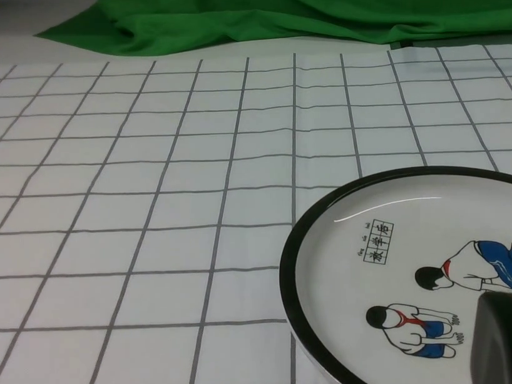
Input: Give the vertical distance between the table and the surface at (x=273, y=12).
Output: Approximately 2.3 cm.
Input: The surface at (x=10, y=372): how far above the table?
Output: Approximately 0.0 cm.
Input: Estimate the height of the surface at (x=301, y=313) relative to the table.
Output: Approximately 2.2 cm.
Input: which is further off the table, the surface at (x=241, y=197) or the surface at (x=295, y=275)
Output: The surface at (x=295, y=275).
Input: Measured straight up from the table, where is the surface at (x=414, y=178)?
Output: Approximately 1.9 cm.
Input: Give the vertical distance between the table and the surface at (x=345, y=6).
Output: Approximately 2.8 cm.
